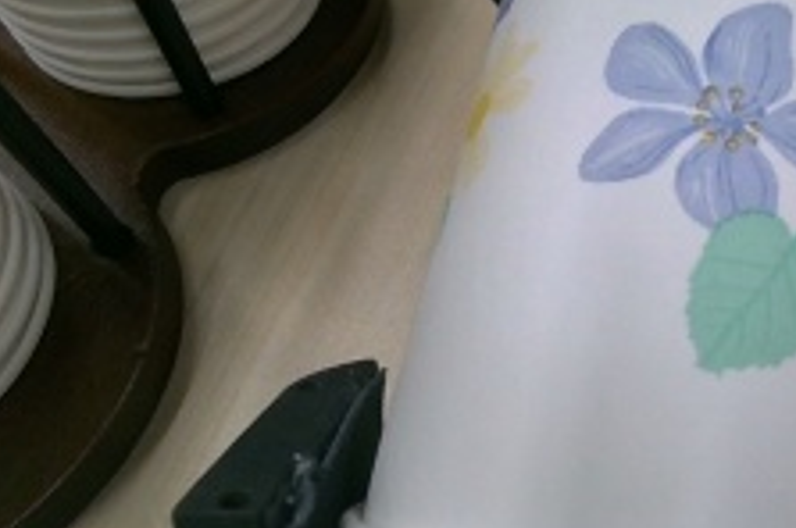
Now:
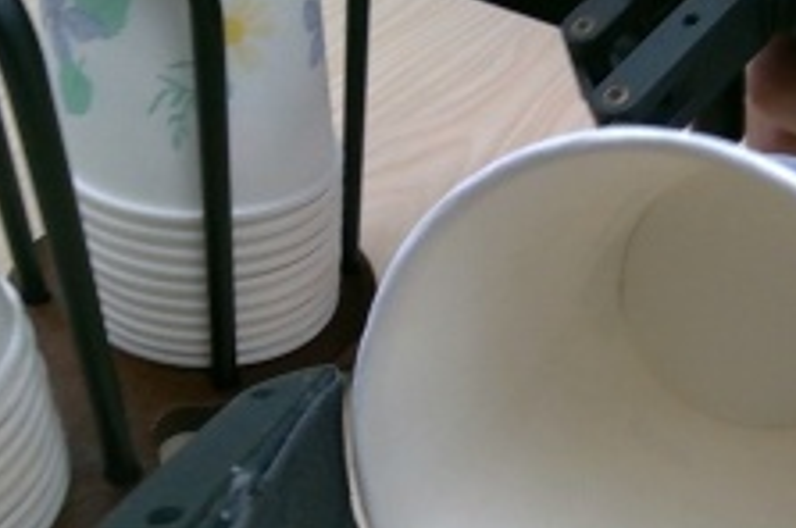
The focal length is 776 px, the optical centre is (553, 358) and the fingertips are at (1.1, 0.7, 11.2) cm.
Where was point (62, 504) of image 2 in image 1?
[51, 291]
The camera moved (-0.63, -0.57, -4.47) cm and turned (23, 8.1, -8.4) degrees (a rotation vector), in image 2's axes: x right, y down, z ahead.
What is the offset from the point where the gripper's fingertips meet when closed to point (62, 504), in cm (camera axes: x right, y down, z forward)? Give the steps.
In image 1: (51, 291)
Lens distortion: small
Corrected for the turn = (51, 291) rotated by (-23, -8.1, 8.4) degrees = (-147, 526)
Parallax in x = -147 - 62 = -209 px
Pixels from centre = -147 - 553 = -700 px
Depth = (focal length × move right - pixels from centre × move ahead) / parallax = (776 × (-0.63) - (-700) × (-4.47)) / (-209) = (-488.88 - 3129) / (-209) = -3617.88 / (-209) = 17.3 cm
Right of the camera ≈ -11.1 cm
Down from the camera ≈ 3.3 cm
Offset = (right, down, depth) - fingertips = (-11.1, 3.3, 17.3) - (1.1, 0.7, 11.2) = (-12.2, 2.6, 6.1) cm
Between the fingers? no
